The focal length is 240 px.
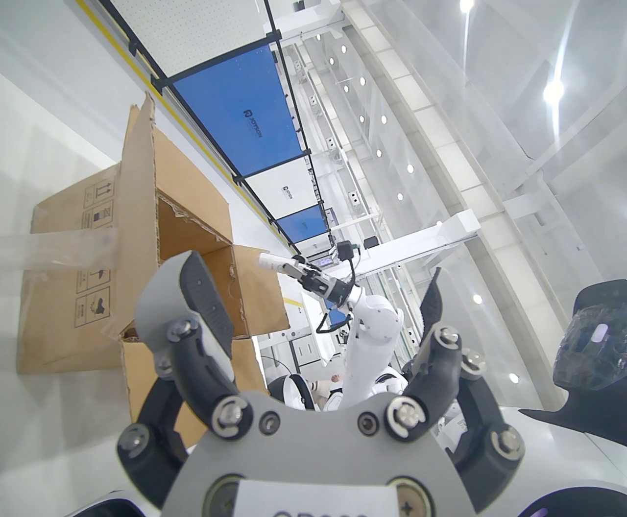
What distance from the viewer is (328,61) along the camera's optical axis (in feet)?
21.85

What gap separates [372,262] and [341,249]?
4.57 m

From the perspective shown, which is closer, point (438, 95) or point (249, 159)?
point (249, 159)

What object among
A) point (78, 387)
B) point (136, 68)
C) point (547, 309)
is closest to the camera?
point (78, 387)

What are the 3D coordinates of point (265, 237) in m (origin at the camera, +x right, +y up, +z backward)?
(-0.910, 0.365, -3.960)

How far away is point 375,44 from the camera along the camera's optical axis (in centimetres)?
505.2

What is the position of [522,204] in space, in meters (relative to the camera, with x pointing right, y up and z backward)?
(3.540, 0.951, -3.932)

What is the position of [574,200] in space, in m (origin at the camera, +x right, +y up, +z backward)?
(3.666, 0.838, -3.079)

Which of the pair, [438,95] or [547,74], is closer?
[547,74]

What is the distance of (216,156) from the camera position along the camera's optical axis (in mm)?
2870

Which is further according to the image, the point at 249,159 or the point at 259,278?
the point at 249,159

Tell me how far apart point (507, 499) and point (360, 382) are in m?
0.30

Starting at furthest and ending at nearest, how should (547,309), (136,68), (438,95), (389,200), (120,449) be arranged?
(389,200) > (438,95) > (547,309) > (136,68) > (120,449)

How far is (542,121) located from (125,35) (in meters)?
5.04

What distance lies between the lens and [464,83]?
4.07 metres

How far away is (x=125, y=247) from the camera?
241mm

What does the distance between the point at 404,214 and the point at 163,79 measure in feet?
18.96

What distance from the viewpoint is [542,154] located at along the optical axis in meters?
3.33

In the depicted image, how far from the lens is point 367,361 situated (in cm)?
50.3

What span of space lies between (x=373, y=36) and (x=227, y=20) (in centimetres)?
507.2

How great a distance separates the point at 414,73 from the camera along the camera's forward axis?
4784 mm

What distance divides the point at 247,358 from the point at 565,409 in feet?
1.81

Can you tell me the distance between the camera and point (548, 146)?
3214mm
